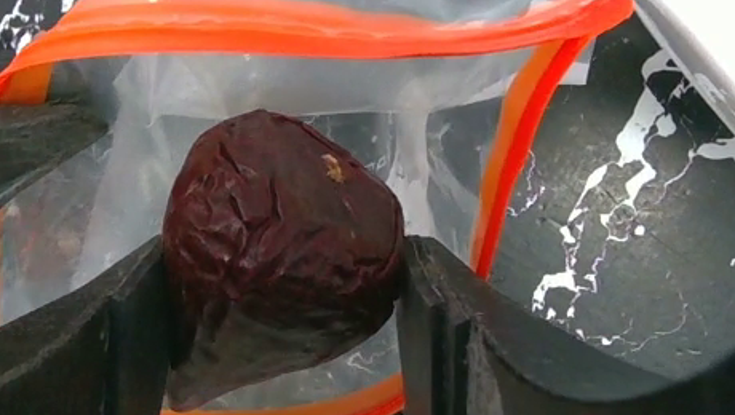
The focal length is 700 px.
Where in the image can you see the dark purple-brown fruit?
[278,233]

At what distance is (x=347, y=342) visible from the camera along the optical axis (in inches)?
5.11

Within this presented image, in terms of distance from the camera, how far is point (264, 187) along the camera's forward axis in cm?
11.9

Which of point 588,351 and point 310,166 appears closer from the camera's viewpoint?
point 588,351

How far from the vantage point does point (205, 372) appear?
5.26 inches

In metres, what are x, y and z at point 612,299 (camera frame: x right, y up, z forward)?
(0.101, -0.038, 0.296)

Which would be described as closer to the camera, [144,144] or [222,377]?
[222,377]

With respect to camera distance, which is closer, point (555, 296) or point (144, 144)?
point (144, 144)

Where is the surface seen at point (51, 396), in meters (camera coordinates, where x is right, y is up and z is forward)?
(-0.036, -0.021, 0.078)

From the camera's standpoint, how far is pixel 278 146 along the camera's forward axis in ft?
0.412

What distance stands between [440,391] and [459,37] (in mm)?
61

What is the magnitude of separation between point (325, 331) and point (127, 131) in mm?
71

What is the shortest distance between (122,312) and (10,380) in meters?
0.035

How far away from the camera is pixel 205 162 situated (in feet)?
0.406

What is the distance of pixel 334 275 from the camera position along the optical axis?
0.394 ft

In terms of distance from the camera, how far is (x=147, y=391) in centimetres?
12.1

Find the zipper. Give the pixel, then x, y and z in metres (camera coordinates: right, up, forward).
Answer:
(288, 21), at (-0.014, 0.032, 0.116)

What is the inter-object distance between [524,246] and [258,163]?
0.207 m

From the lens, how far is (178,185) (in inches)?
4.94
